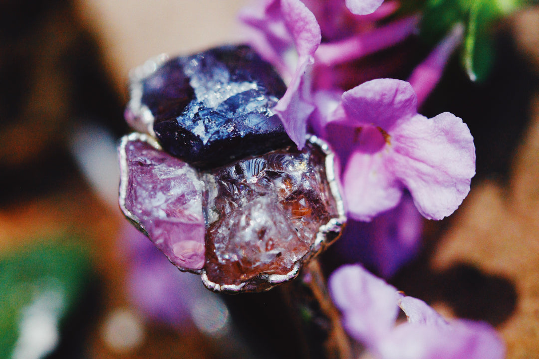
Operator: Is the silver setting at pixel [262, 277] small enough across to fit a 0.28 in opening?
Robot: No.
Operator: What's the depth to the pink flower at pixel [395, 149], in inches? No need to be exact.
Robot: 2 in.
